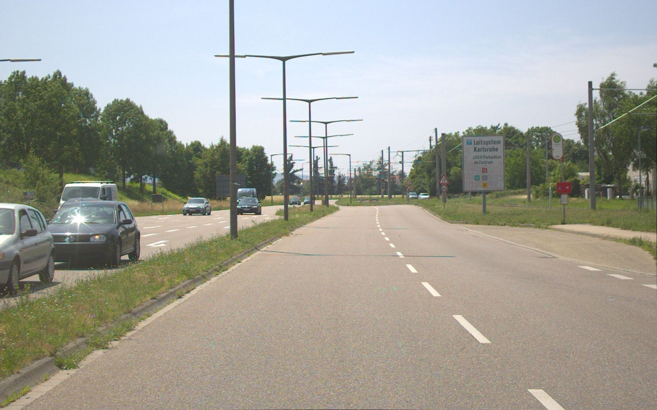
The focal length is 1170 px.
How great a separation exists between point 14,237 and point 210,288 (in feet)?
11.2

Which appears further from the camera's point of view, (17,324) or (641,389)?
(17,324)

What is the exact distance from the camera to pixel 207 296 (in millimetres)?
18200

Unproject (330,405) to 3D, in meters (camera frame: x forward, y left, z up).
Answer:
(8.63, -0.03, -1.50)

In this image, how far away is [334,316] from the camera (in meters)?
15.1

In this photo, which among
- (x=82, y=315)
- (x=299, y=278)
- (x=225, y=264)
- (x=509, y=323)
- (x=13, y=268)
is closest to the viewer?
(x=82, y=315)

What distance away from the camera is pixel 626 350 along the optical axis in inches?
467

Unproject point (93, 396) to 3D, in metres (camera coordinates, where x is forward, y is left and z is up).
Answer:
(8.99, 1.78, -1.49)

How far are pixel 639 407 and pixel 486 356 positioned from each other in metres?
2.80

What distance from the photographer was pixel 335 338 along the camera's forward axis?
1267 cm

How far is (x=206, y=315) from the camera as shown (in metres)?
15.0

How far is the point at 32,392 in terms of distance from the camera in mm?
9063

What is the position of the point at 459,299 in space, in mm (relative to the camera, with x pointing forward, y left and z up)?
(17774, -2012, -1482)

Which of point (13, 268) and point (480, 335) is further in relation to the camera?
point (13, 268)

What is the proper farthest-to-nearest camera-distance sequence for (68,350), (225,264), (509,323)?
(225,264) > (509,323) > (68,350)

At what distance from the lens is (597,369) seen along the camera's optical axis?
10.5m

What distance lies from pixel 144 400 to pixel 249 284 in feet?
39.2

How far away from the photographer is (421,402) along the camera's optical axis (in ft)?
28.9

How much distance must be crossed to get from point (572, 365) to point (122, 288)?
311 inches

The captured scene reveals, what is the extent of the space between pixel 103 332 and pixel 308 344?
2.12 meters

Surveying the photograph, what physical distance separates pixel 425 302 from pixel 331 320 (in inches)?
113

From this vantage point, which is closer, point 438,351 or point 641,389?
point 641,389

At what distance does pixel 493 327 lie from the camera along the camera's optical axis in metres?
13.9
